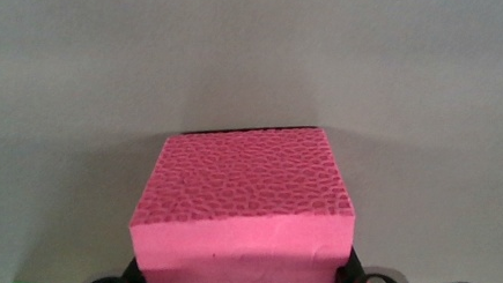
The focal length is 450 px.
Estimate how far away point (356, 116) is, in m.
0.175
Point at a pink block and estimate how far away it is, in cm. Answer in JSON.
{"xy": [242, 226], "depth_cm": 12.1}
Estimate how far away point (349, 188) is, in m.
0.184
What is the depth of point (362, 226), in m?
0.190
